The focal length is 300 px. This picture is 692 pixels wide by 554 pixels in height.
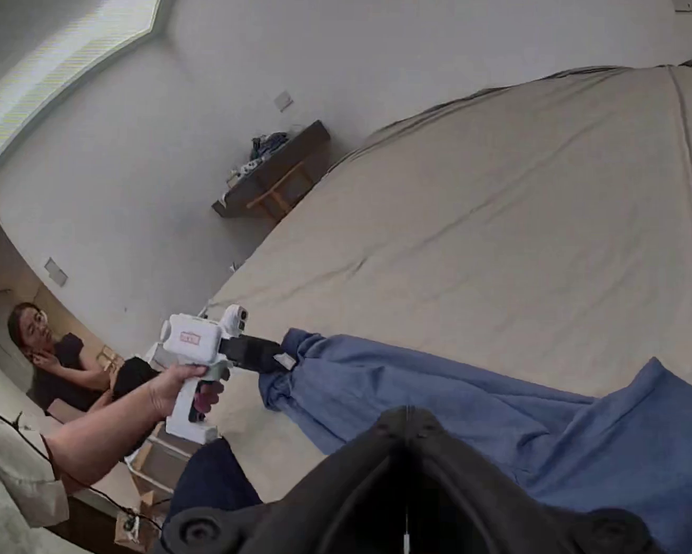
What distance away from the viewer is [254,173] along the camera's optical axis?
1.56 meters

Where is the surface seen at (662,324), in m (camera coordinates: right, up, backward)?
(0.297, -0.045, -0.170)

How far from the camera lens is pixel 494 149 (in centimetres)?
62.2

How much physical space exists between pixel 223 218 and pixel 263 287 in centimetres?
170.4

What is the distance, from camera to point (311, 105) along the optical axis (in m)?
1.68

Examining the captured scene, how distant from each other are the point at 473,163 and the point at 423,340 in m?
0.48

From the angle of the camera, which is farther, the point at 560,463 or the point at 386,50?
the point at 386,50

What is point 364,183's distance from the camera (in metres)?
0.98

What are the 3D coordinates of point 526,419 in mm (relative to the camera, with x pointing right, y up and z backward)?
(153, -126, -207)

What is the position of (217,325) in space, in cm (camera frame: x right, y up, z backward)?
(-20.6, -7.4, -44.9)

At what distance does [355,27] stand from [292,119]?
2.793 feet

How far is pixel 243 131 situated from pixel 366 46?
4.621 feet

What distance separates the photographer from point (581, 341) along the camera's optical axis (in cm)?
22.8

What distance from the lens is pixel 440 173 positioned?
69.4 centimetres

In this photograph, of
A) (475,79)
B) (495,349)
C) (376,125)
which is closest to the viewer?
(495,349)

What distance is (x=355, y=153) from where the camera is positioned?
1423 mm

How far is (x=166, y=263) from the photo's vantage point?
6.843 ft

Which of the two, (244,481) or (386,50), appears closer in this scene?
(244,481)

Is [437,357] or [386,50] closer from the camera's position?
[437,357]

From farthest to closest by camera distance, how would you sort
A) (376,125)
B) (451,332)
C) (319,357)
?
(376,125) → (319,357) → (451,332)

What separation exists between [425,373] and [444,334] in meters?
0.06

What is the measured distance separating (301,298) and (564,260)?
0.52 metres

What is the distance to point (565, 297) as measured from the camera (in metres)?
0.27
